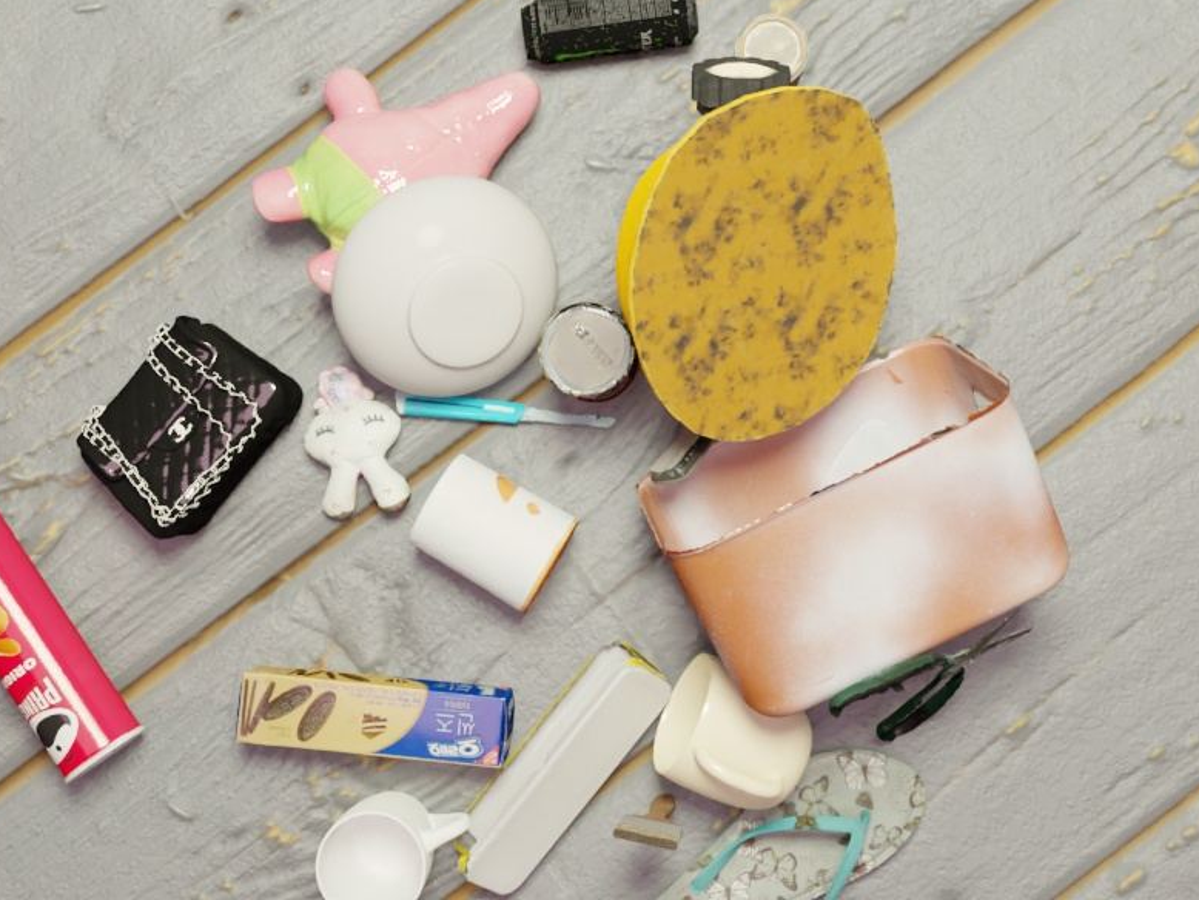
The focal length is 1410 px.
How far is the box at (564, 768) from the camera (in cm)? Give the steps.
Opposite edges: (647, 660), (467, 880)
Actual span ≈ 21.9 cm
Span in the image = √((647 - 467)² + (880 - 660)²) = 284 px
Depth = focal length × actual span / span in the image = 1410 × 21.9 / 284 = 108.7 cm
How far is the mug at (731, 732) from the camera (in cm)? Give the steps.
Opposite edges: (665, 705), (803, 775)
Actual span ≈ 11.5 cm
Span in the image = √((803 - 665)² + (775 - 705)²) = 155 px
Depth = focal length × actual span / span in the image = 1410 × 11.5 / 155 = 104.6 cm
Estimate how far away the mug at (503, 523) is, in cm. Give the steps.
Opposite edges: (428, 493), (553, 569)
Actual span ≈ 11.2 cm
Span in the image = √((553 - 428)² + (569 - 493)²) = 146 px
Depth = focal length × actual span / span in the image = 1410 × 11.2 / 146 = 108.2 cm
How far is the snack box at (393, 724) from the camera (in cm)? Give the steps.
Opposite edges: (237, 704), (512, 731)
Actual span ≈ 21.4 cm
Span in the image = √((512 - 237)² + (731 - 704)²) = 276 px
Depth = focal length × actual span / span in the image = 1410 × 21.4 / 276 = 109.3 cm
